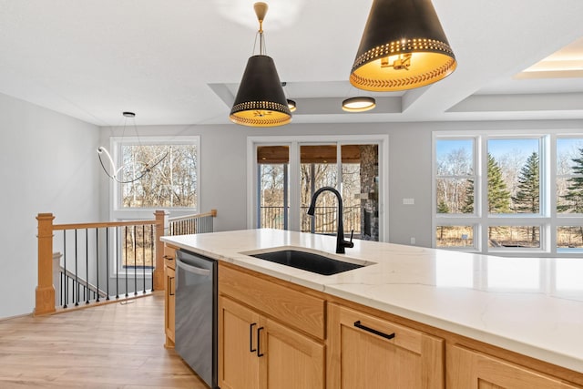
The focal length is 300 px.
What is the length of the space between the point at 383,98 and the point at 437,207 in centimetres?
208

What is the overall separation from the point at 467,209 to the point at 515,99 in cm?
179

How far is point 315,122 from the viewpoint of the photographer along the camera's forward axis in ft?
16.8

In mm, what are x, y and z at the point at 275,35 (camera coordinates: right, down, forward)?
(-123, -1226, 2355)

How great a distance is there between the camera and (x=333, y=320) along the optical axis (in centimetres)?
112

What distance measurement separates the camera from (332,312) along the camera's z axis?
1121 millimetres

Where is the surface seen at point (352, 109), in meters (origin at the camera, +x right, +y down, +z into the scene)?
(0.69, -0.94, 3.39)

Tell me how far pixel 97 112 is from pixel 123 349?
3526 millimetres

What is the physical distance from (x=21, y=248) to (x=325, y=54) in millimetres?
4262

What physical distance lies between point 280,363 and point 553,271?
1239 mm

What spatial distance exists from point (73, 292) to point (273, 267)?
4240 millimetres

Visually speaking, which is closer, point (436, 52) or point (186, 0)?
point (436, 52)

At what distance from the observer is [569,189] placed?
4961 millimetres

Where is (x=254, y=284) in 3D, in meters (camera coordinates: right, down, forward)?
(-0.18, 0.43, 1.46)

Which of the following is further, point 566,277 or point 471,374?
point 566,277

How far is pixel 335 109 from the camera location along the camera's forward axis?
461 cm

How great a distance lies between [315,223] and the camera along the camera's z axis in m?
5.48

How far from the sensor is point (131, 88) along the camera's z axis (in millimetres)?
3482

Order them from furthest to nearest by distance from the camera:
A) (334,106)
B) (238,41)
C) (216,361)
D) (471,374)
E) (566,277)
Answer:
(334,106) > (238,41) > (216,361) > (566,277) > (471,374)

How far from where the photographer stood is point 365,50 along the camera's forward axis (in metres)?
1.06

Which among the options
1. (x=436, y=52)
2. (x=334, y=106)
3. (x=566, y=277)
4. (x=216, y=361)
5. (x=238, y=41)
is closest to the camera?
(x=436, y=52)

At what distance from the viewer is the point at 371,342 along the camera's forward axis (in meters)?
1.01
